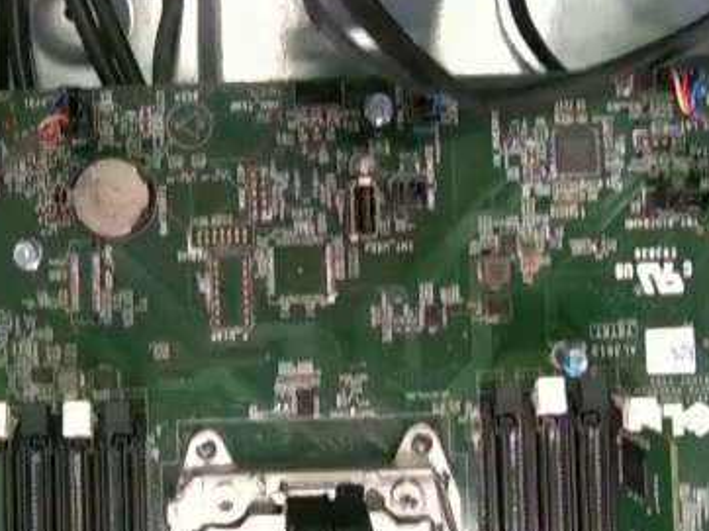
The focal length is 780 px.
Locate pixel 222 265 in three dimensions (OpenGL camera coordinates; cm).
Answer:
(-3.5, 0.0, -20.4)

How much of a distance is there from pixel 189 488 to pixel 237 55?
0.389ft

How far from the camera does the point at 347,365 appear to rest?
20.7 cm

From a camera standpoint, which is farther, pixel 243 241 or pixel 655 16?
pixel 655 16

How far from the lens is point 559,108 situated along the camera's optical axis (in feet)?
0.69

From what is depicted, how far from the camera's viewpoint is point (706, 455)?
0.21 metres

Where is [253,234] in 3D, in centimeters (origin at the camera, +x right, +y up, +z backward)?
(-2.7, 0.8, -20.4)

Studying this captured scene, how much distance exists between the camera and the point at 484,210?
20.9cm

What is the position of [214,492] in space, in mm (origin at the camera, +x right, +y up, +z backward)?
(-36, -58, -200)

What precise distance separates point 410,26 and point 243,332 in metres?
0.10

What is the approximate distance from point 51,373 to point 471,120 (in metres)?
0.13

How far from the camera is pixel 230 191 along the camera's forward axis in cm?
20.4

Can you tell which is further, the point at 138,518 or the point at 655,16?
the point at 655,16

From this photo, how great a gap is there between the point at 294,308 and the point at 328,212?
2.7 centimetres

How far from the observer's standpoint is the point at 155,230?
20.2 cm

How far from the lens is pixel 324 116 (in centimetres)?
20.5

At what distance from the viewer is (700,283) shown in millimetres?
214

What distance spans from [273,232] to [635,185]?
97mm

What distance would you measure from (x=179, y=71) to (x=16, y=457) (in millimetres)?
113

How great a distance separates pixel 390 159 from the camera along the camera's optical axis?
20.6cm
